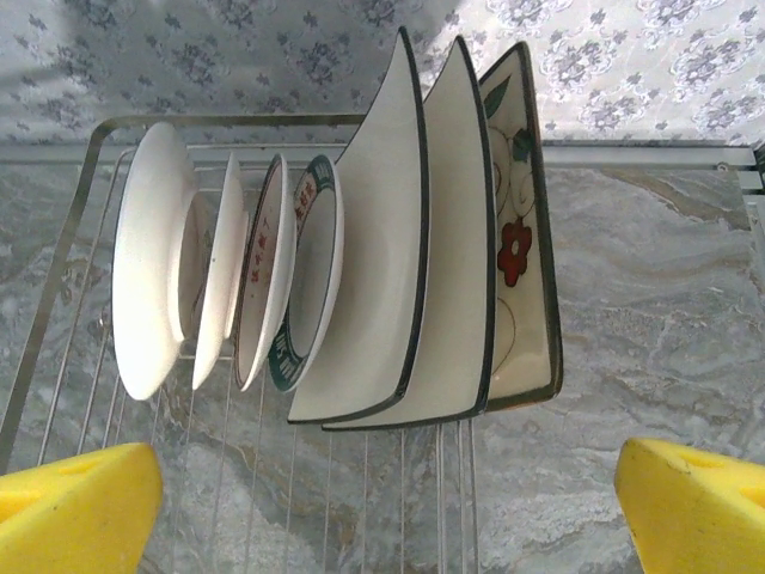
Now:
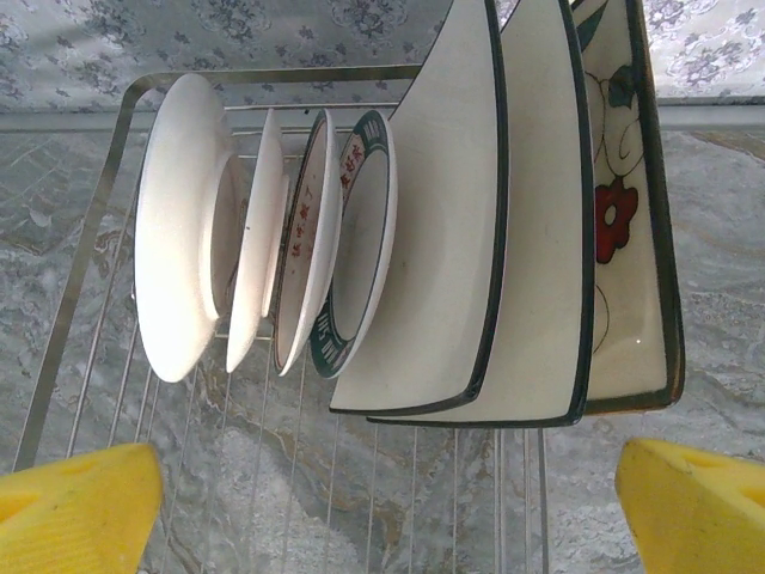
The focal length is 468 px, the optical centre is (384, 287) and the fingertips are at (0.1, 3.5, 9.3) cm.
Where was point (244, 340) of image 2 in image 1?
[208, 359]
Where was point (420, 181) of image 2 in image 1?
[362, 215]
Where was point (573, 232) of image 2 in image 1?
[480, 262]
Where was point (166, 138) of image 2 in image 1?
[140, 179]
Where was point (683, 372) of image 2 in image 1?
[561, 370]
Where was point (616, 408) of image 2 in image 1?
[517, 402]
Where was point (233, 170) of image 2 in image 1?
[196, 203]
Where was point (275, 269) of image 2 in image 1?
[236, 295]
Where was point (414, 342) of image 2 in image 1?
[359, 356]
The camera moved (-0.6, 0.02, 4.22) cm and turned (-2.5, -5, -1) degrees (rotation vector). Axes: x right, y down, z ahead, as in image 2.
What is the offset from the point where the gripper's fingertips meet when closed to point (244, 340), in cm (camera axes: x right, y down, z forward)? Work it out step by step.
Match in image 1: (208, 359)
Lens distortion: small
With the camera's turn undone = (208, 359) rotated by (2.5, 5, 1) degrees = (253, 334)
Parallax in x = 253 − 244 = 9 px, too small to triangulate
Estimated depth ≈ 27.6 cm
Right of the camera = (x − centre x) × depth ÷ focal length = (244 − 384) × 27.6 ÷ 468 = -8.3 cm
Down from the camera = (y − centre y) × depth ÷ focal length = (340 − 287) × 27.6 ÷ 468 = 3.1 cm
Offset = (right, down, depth) − fingertips = (-8.3, 3.1, 27.6) − (0.1, 3.5, 9.3) = (-8.4, -0.4, 18.3) cm
If I closed now, would that point be between the fingertips? no
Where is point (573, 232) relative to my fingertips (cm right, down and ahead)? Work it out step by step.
Match in image 1: (480, 262)
Lens distortion: small
With the camera's turn undone = (480, 262) rotated by (2.5, 5, 1) degrees = (524, 243)
Parallax in x = 524 − 573 = -49 px
Pixels from centre = 524 − 384 = 140 px
Depth = (focal length × move right − pixels from centre × move ahead) ÷ parallax = (468 × (-0.6) − 140 × 4.22) ÷ (-49) = (-280.8 − 590.8) ÷ (-49) = -871.6 ÷ (-49) = 17.8 cm
Right of the camera = (x − centre x) × depth ÷ focal length = (573 − 384) × 17.8 ÷ 468 = 7.2 cm
Down from the camera = (y − centre y) × depth ÷ focal length = (232 − 287) × 17.8 ÷ 468 = -2.1 cm
Offset = (right, down, depth) − fingertips = (7.2, -2.1, 17.8) − (0.1, 3.5, 9.3) = (7.1, -5.6, 8.5) cm
If I closed now, would that point be between the fingertips? no
